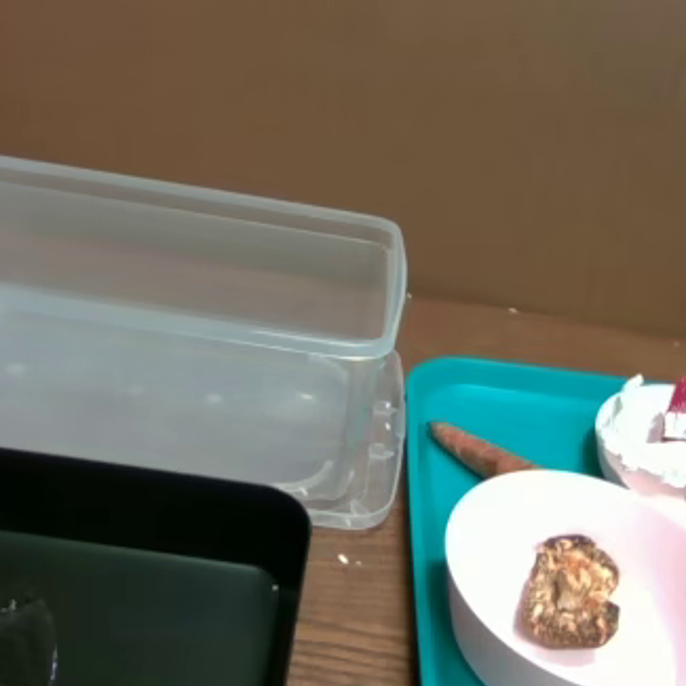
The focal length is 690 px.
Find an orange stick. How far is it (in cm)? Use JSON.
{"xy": [456, 440], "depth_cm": 40.2}
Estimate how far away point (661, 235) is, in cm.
58.4
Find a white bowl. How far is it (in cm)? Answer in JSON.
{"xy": [644, 668], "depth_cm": 28.9}
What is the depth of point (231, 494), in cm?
29.6
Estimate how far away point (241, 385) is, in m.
0.307
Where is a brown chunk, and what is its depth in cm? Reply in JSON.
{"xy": [570, 613], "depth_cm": 28.9}
